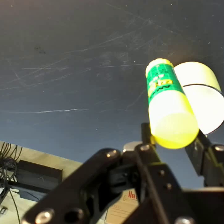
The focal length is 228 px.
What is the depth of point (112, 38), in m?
0.371
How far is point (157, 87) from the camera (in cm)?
17.2
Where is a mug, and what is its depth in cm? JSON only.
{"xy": [208, 106], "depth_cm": 32.1}
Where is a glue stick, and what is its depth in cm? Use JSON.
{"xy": [167, 93], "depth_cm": 15.9}
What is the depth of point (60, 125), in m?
0.508
